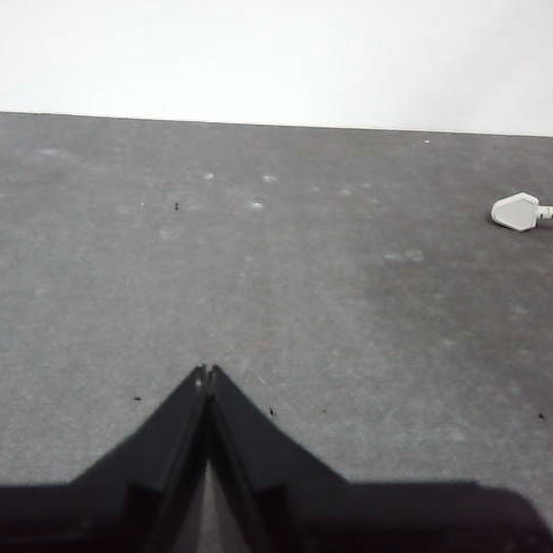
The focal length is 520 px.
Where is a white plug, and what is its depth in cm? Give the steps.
Pixel: (517, 211)
Opposite edges: (522, 231), (534, 197)
Apparent size = √((534 - 522)² + (231 - 197)²) = 36 px
Physical size ≈ 3.1 cm
Depth = focal length × physical size / apparent size = 520 × 3.1 / 36 = 44.8 cm
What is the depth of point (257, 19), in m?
0.650
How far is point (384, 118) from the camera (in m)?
0.717
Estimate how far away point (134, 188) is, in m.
0.518
